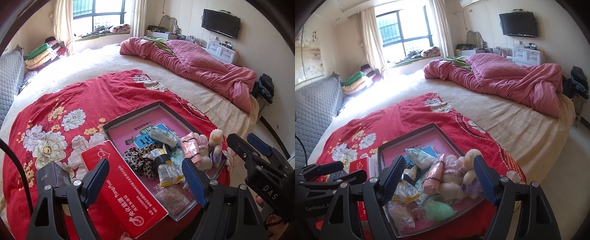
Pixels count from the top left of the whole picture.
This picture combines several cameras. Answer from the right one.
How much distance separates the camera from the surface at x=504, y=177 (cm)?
Around 7 centimetres.
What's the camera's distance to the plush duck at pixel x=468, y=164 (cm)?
Around 20 centimetres.
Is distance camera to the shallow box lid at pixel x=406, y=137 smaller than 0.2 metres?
no
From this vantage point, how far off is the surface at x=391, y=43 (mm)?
Roughly 2533 millimetres.
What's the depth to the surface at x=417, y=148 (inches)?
The surface at x=417, y=148 sits about 14 inches away.
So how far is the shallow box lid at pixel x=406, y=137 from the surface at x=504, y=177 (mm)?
Roughly 358 millimetres in a straight line.
